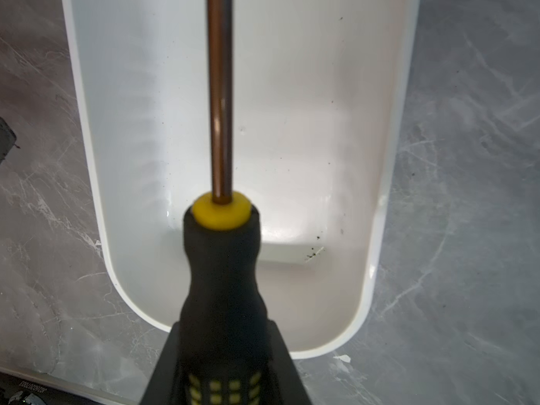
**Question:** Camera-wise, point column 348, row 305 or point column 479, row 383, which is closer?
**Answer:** Point column 348, row 305.

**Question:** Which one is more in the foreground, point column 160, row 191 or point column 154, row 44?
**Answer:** Point column 154, row 44.

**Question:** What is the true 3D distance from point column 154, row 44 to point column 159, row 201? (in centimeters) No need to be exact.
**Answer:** 11 centimeters.

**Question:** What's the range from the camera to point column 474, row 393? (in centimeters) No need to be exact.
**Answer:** 24 centimeters.

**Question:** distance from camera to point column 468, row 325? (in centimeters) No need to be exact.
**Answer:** 22 centimeters.

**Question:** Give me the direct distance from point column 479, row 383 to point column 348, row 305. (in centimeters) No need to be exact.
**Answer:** 16 centimeters.

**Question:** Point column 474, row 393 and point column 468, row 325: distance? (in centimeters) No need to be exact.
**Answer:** 6 centimeters.

